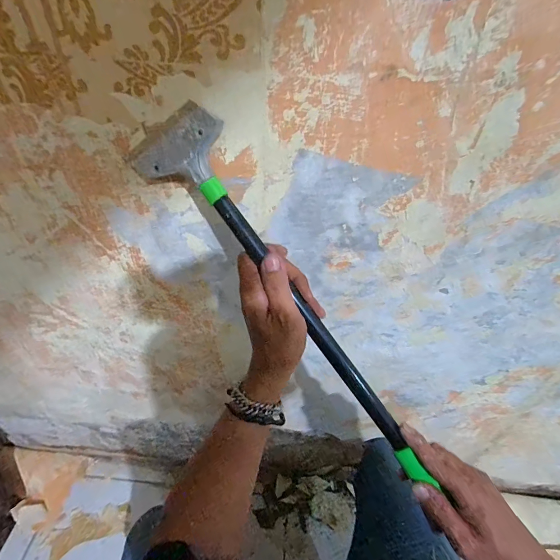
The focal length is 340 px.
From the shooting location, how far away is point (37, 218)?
1.359 ft

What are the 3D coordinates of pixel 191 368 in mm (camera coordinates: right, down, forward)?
(-159, 159, 611)

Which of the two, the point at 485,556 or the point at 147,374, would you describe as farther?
the point at 147,374

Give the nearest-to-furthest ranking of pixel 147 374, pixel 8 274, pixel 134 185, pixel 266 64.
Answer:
pixel 266 64
pixel 134 185
pixel 8 274
pixel 147 374

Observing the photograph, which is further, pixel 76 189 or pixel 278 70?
pixel 76 189

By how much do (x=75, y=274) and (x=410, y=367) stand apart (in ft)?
1.719

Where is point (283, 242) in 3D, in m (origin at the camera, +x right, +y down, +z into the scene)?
(0.004, -0.044, 0.399)

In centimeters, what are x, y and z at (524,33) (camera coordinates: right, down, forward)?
(18.3, -18.5, 25.5)

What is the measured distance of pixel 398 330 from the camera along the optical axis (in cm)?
48.7

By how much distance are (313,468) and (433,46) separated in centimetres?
95.9

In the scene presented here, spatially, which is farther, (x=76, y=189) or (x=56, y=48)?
(x=76, y=189)

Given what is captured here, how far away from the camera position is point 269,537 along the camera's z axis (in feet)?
2.716

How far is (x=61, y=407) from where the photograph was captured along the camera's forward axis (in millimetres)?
775

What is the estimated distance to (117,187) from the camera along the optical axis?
1.230 feet

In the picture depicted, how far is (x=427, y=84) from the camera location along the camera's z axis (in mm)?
282

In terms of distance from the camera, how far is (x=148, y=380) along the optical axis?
2.170 feet

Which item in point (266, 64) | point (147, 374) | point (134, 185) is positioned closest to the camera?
point (266, 64)

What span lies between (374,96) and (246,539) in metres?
0.951

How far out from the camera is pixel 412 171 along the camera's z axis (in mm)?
331

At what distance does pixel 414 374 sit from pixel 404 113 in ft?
1.366

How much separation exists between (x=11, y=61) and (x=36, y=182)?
0.121 metres

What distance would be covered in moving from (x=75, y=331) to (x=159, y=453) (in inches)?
20.76

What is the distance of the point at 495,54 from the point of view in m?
0.265
